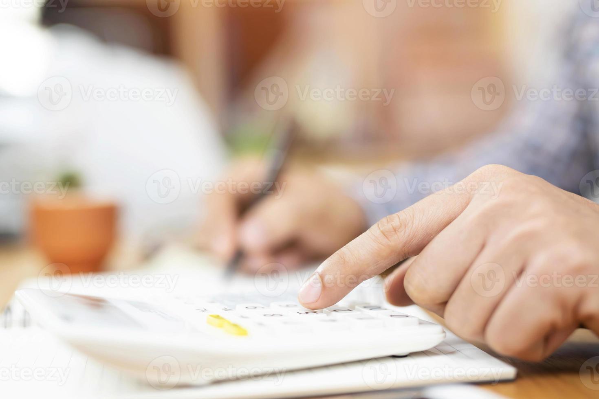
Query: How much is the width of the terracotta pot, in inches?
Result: About 2.3 inches
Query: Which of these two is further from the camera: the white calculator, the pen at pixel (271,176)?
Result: The pen
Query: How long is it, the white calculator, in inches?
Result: About 6.4 inches
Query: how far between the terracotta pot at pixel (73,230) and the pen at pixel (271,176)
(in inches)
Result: About 5.5 inches
